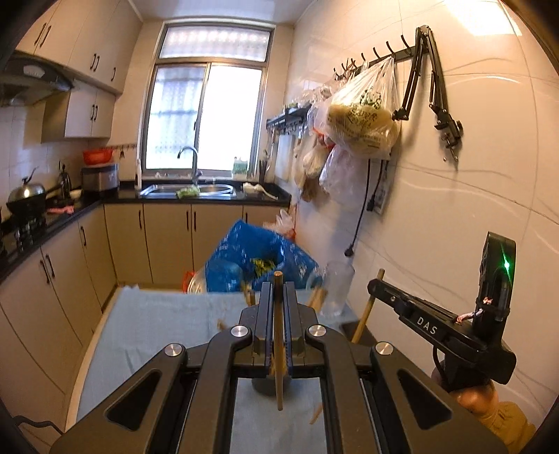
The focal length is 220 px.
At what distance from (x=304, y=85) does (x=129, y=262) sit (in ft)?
6.36

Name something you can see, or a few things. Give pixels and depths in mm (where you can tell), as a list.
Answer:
- wooden chopstick (278,348)
- blue bag (245,255): 897 mm
- grey-blue cloth (168,321): 466 mm

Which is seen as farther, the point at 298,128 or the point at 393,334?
the point at 298,128

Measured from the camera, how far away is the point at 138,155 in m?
1.60

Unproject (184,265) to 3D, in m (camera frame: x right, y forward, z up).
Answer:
(-0.725, 1.539, -0.251)

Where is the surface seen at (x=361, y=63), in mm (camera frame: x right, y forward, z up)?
(356, 657, 730)

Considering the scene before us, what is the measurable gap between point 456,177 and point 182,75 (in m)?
2.28

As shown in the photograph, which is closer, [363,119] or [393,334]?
[363,119]

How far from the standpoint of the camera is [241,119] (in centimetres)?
184.5

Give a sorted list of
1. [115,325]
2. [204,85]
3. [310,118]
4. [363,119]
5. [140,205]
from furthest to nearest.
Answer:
[204,85] > [140,205] > [310,118] > [363,119] > [115,325]

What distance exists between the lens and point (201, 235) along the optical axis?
1493mm

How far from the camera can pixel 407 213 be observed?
553 mm

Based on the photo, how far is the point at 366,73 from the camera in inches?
20.03

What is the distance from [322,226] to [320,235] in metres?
0.05

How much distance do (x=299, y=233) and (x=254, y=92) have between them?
1.48 m

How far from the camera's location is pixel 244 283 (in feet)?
2.80

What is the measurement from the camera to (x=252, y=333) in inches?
3.17

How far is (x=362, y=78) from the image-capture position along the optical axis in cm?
50.9
